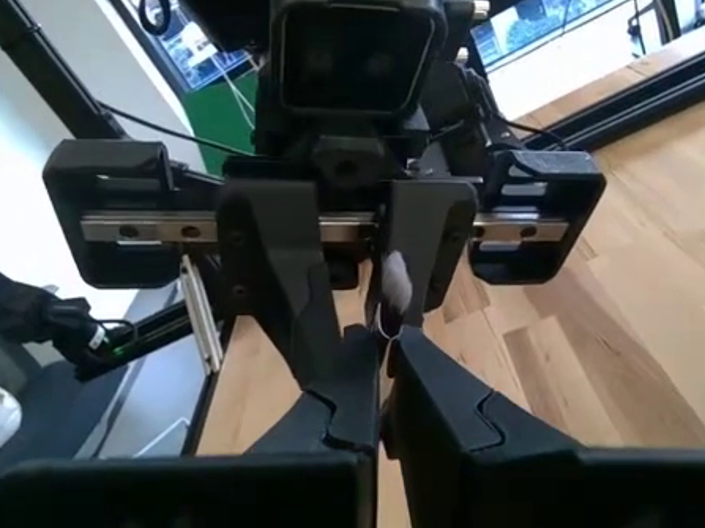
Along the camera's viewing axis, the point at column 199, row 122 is 327.2 centimetres out.
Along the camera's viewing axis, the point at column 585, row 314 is 40.1 centimetres out.
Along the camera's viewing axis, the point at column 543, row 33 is 316.8 centimetres out.
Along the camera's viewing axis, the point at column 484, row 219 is 19.0 centimetres out.
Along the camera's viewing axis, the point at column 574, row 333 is 39.4 centimetres out.
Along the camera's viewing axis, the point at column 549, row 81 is 287.4 centimetres out.
